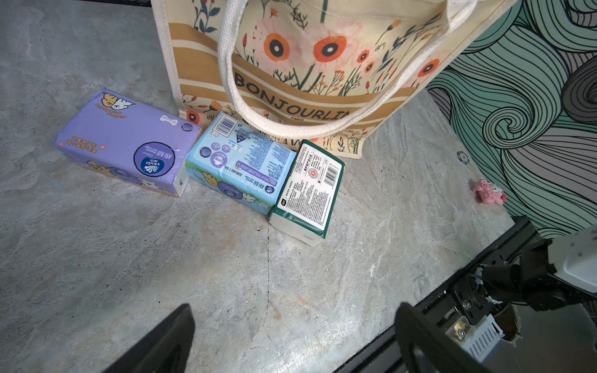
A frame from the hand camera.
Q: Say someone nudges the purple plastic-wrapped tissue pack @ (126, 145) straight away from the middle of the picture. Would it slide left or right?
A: left
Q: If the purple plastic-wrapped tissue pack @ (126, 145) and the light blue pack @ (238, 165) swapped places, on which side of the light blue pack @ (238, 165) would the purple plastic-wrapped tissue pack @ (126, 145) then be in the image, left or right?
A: right
